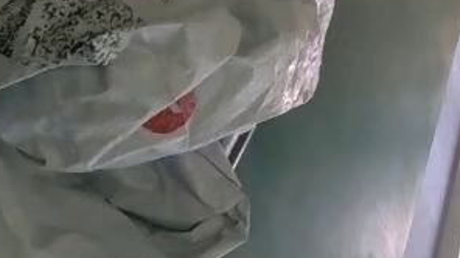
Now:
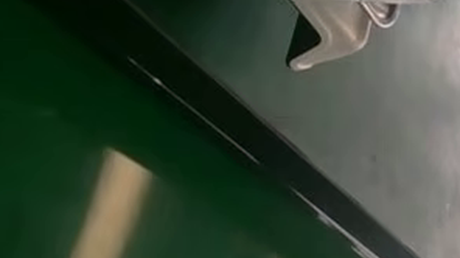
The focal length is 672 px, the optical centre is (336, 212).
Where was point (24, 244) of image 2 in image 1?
out of view
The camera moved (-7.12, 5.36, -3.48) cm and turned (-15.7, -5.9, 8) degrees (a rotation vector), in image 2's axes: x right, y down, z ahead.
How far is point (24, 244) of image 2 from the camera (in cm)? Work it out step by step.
Same point in image 1: out of view, so can't triangulate
Depth by eye ~ 32.4 cm
